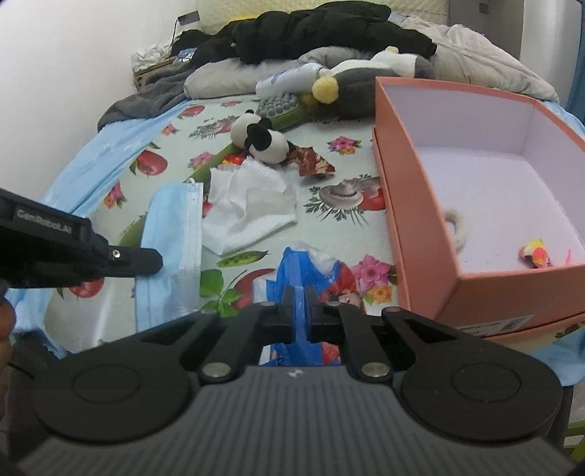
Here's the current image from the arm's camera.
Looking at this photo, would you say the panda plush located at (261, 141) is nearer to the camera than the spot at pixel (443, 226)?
nope
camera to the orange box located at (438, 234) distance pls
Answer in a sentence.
Measured from the camera, the orange box located at (438, 234) is 0.141 metres away.
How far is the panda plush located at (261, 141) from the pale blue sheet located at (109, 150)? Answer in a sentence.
The vector from the panda plush located at (261, 141) to the pale blue sheet located at (109, 150) has a length of 0.508 metres.
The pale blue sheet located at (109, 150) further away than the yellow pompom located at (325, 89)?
yep
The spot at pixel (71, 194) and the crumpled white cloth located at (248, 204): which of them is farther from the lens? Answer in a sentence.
Between the spot at pixel (71, 194) and the crumpled white cloth located at (248, 204), the greater distance from the camera belongs to the spot at pixel (71, 194).
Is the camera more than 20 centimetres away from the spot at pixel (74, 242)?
nope
